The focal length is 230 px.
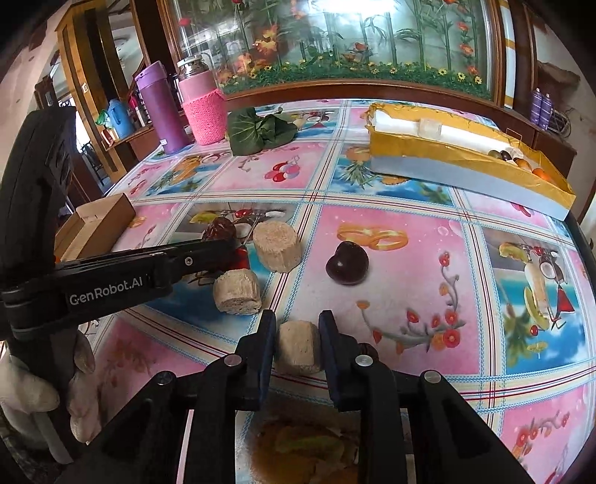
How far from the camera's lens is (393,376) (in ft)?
0.22

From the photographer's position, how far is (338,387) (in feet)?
0.23

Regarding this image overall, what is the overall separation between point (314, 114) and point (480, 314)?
1.352 ft

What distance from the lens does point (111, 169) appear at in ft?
5.27

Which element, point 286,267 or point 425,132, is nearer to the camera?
point 286,267

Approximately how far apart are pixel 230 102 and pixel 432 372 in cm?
143.5

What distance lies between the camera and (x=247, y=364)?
7.9 cm

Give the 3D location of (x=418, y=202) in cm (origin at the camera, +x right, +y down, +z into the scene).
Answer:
(11.2, -4.9, 18.2)

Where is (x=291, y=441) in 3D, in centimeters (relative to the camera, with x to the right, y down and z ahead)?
(-0.2, 9.3, 8.7)

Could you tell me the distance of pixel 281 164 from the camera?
262mm

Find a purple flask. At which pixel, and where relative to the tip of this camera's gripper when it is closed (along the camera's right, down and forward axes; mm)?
(160, 112), offset (-282, -340, 218)

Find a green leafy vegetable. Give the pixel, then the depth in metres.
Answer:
(257, 130), 0.303 metres

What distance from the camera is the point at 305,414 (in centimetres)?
9.6

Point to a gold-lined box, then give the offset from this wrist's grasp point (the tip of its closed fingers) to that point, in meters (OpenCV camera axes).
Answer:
(466, 164), offset (0.163, -0.125, 0.030)

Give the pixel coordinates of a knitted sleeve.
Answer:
[201,108]

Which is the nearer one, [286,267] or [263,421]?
[263,421]

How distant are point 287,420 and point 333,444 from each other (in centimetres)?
2.7

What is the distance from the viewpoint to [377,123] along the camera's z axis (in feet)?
0.98

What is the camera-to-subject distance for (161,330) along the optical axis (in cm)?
14.1

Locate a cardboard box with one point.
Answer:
(95,223)

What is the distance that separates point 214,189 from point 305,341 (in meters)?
0.22

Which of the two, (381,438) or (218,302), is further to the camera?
(218,302)

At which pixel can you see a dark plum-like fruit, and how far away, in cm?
(347, 263), 13.2 cm
